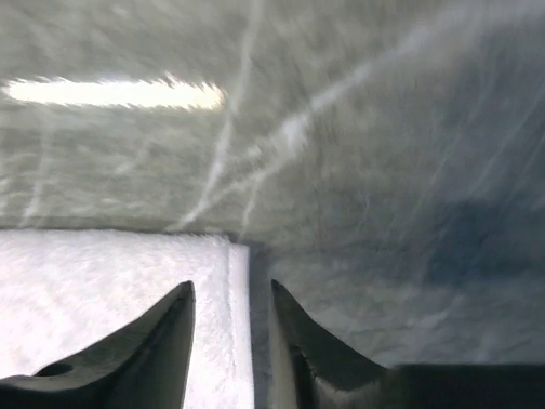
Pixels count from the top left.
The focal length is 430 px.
* **TCP advance needed to reach the white towel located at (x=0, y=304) (metres):** 0.028
* **the white towel L-R distance from jaws (metres):** 0.118 to the left
